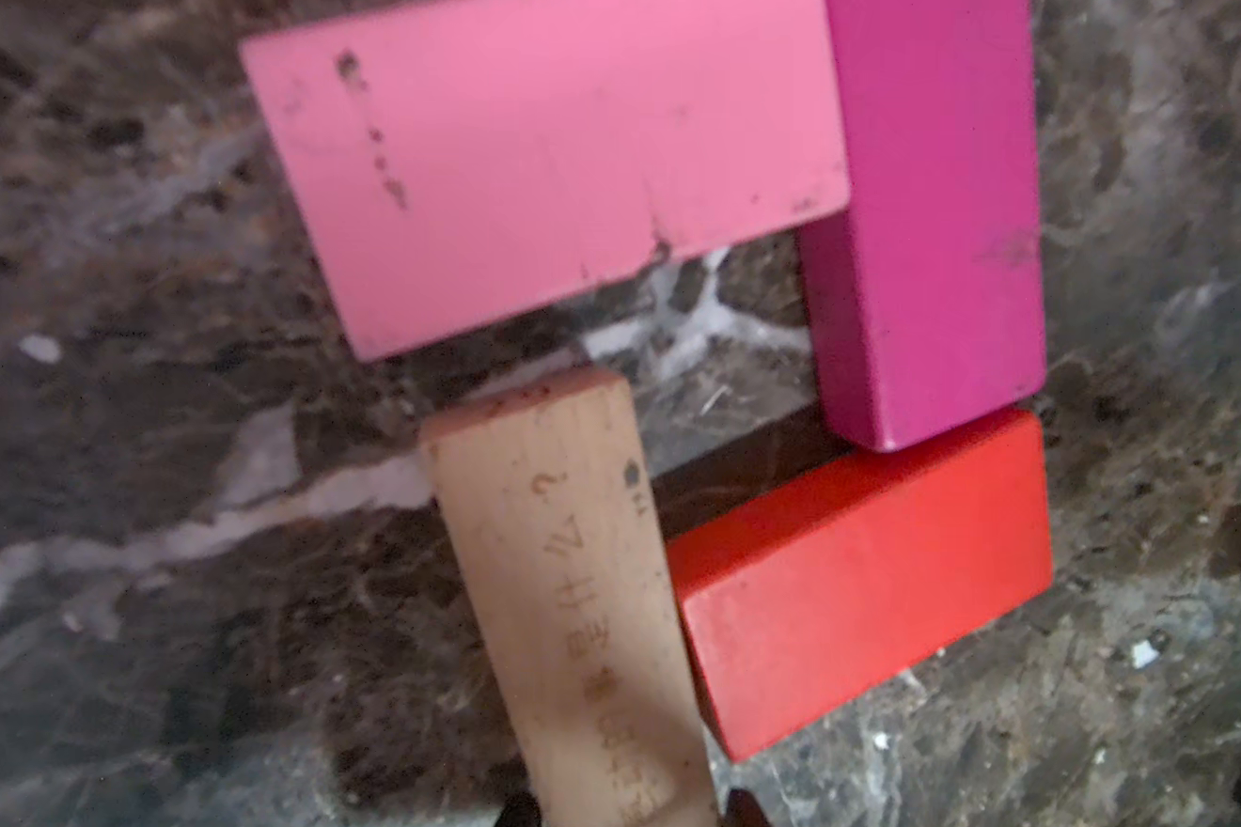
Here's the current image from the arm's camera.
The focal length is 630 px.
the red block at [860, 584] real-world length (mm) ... 60
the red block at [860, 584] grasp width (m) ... 0.032
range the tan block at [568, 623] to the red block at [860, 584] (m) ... 0.043
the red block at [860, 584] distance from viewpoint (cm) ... 9.2
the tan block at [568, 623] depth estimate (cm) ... 8.1
